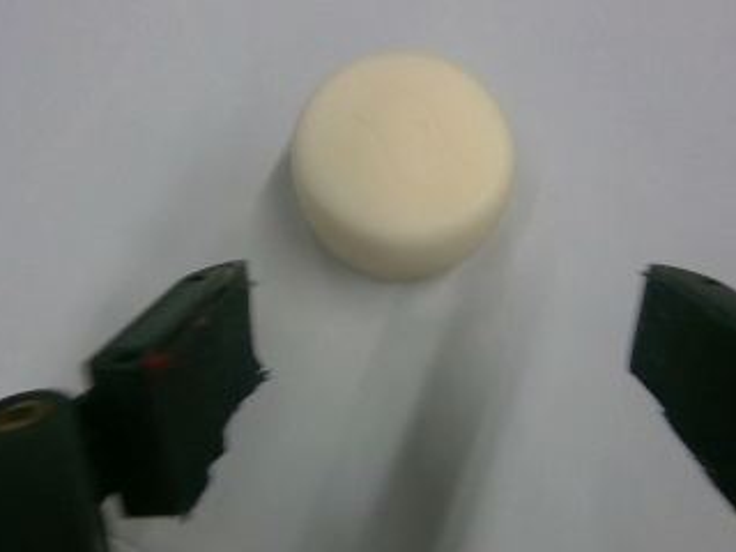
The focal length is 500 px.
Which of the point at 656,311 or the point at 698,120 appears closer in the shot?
the point at 656,311

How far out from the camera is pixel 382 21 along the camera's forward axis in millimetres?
195

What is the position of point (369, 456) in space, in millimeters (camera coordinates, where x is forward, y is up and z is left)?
(148, -54, -1)

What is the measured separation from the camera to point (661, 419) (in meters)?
0.150

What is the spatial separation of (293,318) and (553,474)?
93 millimetres

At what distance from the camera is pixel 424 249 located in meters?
0.132

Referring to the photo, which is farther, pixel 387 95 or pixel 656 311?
pixel 387 95

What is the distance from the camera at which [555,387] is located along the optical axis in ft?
0.503

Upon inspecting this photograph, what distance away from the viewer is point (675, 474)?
145 millimetres

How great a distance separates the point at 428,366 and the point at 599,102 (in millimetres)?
120

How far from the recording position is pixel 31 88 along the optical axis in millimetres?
186

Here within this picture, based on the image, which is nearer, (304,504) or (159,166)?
(304,504)

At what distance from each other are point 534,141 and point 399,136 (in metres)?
0.068

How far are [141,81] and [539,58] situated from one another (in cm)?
15.0

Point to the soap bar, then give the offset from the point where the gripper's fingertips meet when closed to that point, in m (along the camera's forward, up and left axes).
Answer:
[403, 162], offset (0.023, 0.037, 0.007)

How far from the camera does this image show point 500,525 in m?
0.143

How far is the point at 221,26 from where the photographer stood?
19.4cm

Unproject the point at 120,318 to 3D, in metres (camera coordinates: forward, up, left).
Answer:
(0.161, -0.013, 0.077)
